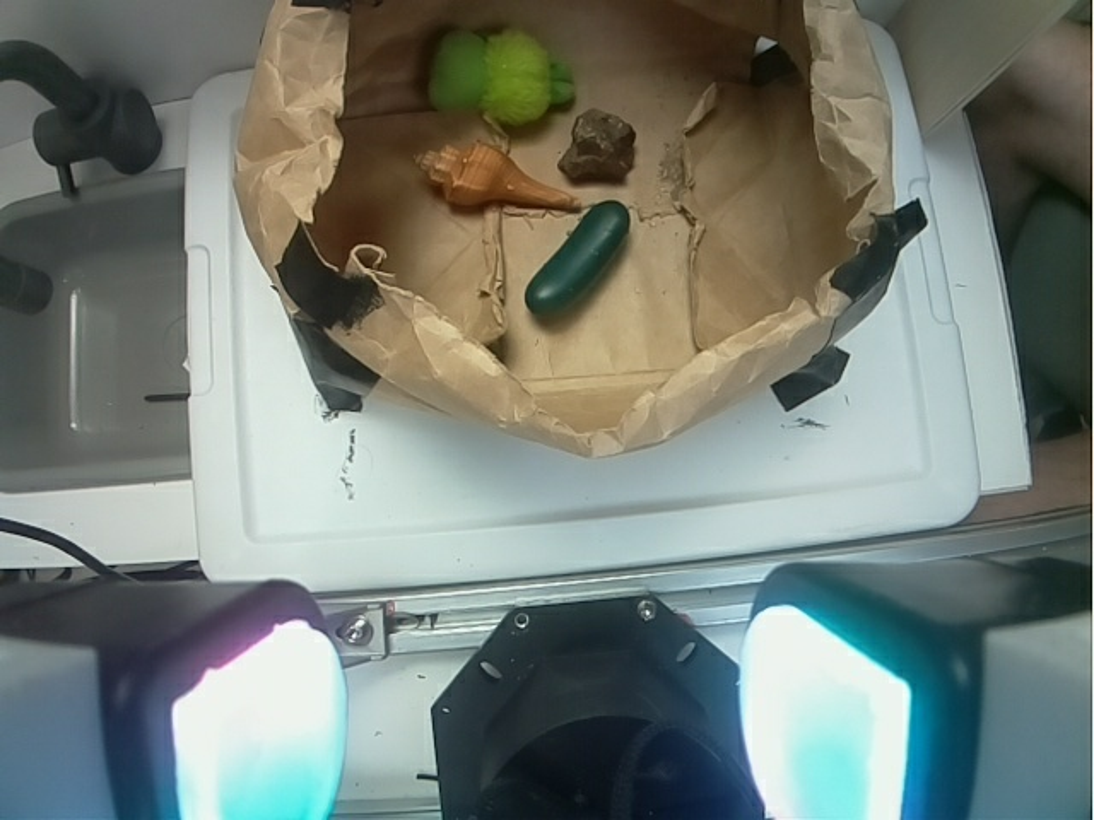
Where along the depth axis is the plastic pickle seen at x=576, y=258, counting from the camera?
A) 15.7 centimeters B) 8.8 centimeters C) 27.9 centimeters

C

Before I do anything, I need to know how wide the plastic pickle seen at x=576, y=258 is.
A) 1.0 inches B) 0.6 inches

A

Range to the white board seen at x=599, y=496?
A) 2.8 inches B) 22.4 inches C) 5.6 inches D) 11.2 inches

D

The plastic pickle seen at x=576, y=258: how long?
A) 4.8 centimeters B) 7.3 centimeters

B

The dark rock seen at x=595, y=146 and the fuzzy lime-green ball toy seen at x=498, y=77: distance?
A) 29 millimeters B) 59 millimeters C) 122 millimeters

B

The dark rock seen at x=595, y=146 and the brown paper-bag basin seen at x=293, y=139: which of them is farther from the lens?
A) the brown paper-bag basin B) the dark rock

B

